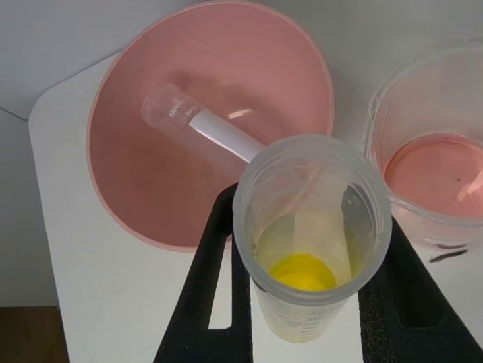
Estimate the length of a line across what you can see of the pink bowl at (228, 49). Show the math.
Real span ≈ 14.9 cm
Edges: (100, 198), (301, 27)
Span in the image = √((301 − 100)² + (198 − 27)²) = 264 px
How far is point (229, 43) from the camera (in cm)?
27.7
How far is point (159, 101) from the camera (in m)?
0.27
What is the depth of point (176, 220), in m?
0.27
